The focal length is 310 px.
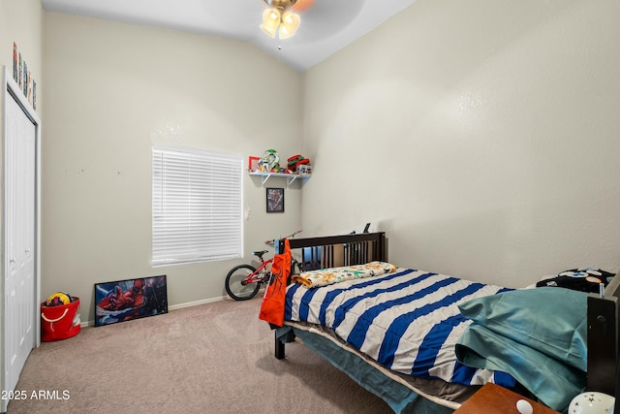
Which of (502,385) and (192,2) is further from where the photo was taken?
(192,2)

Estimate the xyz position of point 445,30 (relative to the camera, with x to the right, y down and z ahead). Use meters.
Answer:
(1.17, -1.53, 2.69)

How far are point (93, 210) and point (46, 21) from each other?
1767 millimetres

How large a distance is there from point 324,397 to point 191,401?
31.5 inches

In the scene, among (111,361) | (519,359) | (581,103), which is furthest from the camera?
(111,361)

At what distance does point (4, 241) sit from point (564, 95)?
3.50 metres

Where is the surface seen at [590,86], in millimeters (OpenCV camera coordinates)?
(1744, -747, 1930)

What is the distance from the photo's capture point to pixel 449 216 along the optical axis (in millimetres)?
2666

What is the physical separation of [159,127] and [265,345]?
2.51 meters

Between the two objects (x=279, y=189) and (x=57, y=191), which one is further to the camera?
(x=279, y=189)

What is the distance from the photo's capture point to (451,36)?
8.68 ft

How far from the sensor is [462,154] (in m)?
2.58

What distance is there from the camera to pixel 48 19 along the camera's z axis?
2.85 meters

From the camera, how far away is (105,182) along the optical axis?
3.10 m

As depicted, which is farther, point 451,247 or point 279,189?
point 279,189

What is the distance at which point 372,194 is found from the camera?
11.0ft

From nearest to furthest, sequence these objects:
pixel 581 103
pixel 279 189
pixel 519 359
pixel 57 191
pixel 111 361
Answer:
pixel 519 359, pixel 581 103, pixel 111 361, pixel 57 191, pixel 279 189

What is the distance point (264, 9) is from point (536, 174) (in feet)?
9.12

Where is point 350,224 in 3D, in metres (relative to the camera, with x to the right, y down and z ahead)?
(0.47, 0.20, 3.63)

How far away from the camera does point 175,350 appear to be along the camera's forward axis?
2.51 metres

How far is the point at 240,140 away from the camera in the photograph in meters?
3.91

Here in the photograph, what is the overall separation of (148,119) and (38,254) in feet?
5.28

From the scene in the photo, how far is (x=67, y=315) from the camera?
2.70 metres
